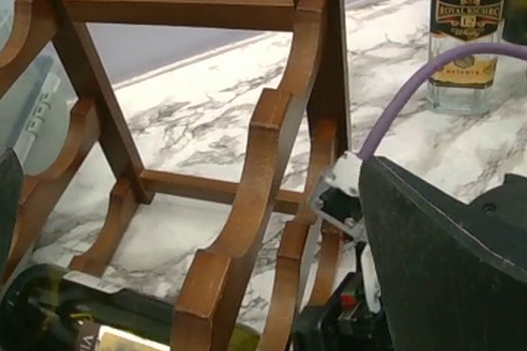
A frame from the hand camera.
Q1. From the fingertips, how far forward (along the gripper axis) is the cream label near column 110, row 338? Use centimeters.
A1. 4.5

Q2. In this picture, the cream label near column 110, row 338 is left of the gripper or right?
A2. left

